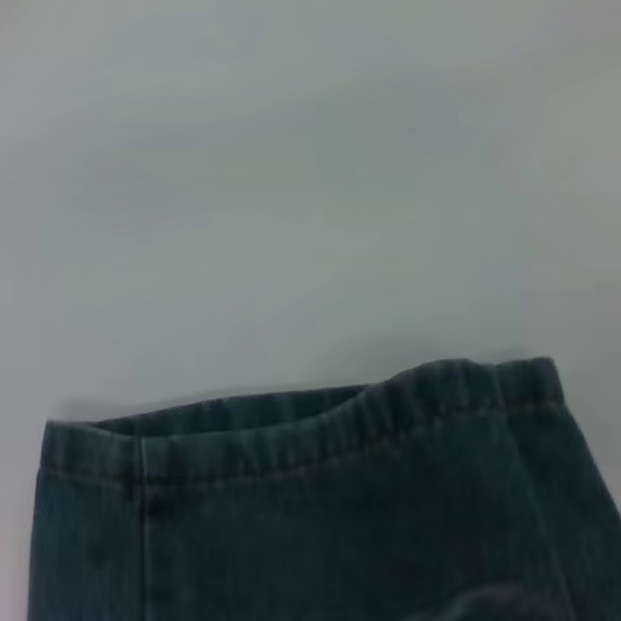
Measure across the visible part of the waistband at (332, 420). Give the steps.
True size: about 19.2 cm
Edges: (42, 466), (559, 386)
Size in pixels = sqrt((559 - 42)^2 + (466 - 386)^2) = 523 px
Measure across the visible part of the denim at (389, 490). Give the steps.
True size: about 20.3 cm
Edges: (37, 490), (607, 490)
Size in pixels = 607 - 37 = 570 px
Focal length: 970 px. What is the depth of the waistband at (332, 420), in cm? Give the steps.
Distance = focal length * true size / size in pixels = 970 * 19.2 / 523 = 35.6 cm
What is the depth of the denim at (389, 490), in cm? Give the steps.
Distance = focal length * true size / size in pixels = 970 * 20.3 / 570 = 34.5 cm
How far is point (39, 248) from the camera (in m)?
0.442
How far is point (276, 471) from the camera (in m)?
0.346
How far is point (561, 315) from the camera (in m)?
0.336
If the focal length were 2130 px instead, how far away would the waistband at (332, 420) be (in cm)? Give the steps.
Distance = focal length * true size / size in pixels = 2130 * 19.2 / 523 = 78.2 cm
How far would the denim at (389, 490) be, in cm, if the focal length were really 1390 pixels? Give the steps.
Distance = focal length * true size / size in pixels = 1390 * 20.3 / 570 = 49.5 cm
